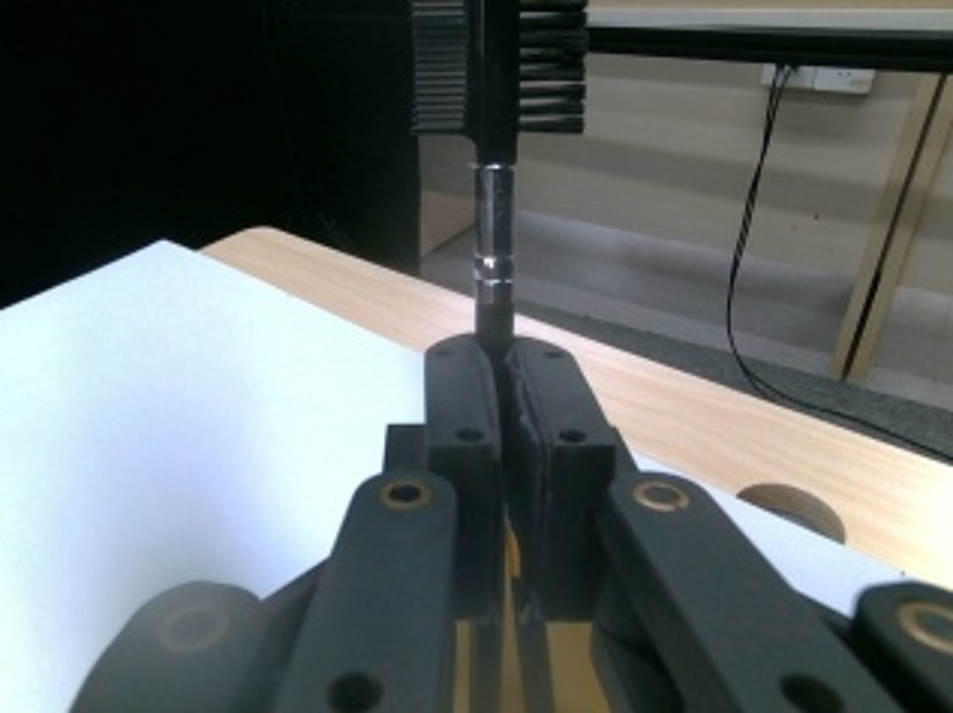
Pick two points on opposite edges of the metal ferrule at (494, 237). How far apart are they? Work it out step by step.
Real size ≈ 2.2 cm
Endpoints: (494, 166), (494, 305)
Size in the image = 305 − 166 = 139 px
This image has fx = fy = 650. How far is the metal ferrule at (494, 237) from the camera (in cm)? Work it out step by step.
Distance from the camera = focal length × real size ÷ size in the image = 650 × 2.2 ÷ 139 = 10.3 cm
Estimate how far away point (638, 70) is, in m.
1.291
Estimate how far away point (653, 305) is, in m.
1.600
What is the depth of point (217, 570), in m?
0.290
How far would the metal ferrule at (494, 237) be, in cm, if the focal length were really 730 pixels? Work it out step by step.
Distance from the camera = focal length × real size ÷ size in the image = 730 × 2.2 ÷ 139 = 11.6 cm
